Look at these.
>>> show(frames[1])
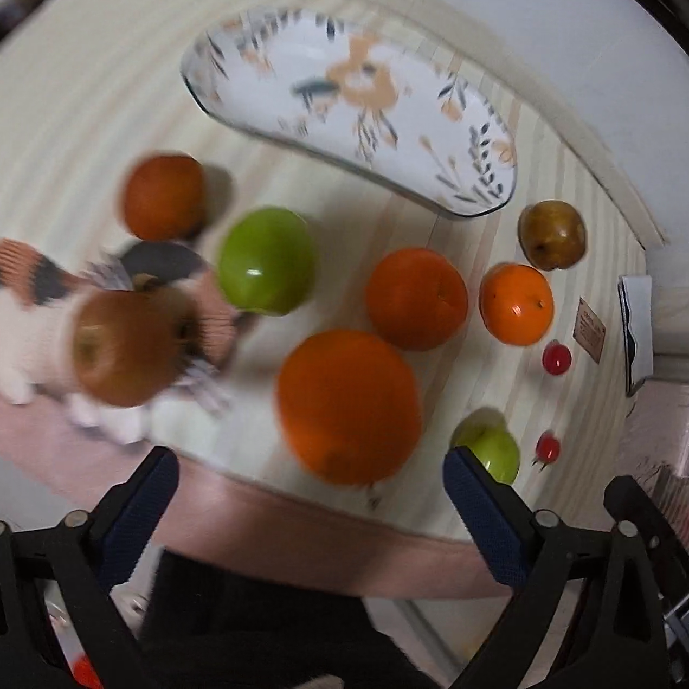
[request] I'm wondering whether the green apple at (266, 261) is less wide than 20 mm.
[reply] no
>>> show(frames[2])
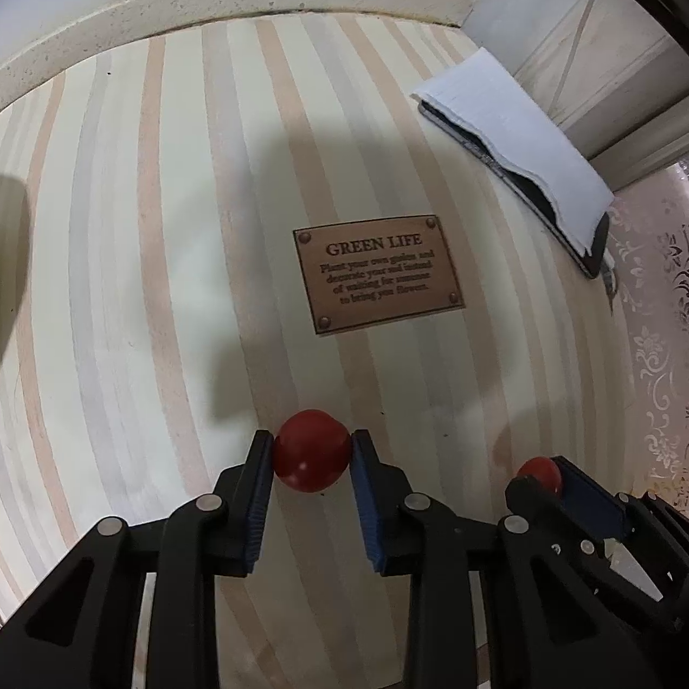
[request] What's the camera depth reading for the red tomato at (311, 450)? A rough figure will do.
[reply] 108 mm
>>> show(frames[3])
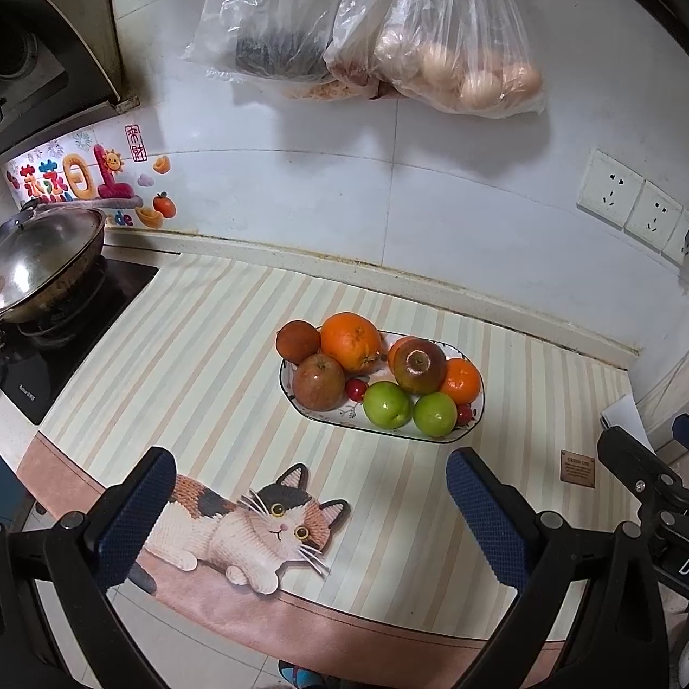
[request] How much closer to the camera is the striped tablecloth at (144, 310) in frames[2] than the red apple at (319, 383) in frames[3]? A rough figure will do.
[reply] 248 mm
